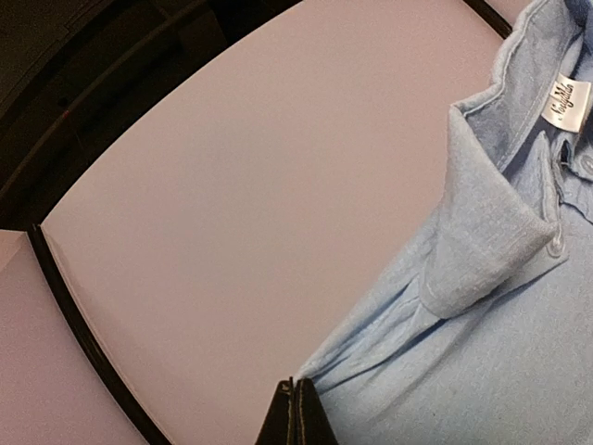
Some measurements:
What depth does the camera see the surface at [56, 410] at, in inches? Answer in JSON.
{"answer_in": 16.1}

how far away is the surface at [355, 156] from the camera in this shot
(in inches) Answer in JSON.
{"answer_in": 23.4}

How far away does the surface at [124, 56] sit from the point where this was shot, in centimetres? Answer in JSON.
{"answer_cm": 187.6}

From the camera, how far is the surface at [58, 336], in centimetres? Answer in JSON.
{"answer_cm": 54.3}

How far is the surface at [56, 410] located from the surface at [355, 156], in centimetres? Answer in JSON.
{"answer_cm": 75.9}

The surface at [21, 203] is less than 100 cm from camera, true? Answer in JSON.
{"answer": false}

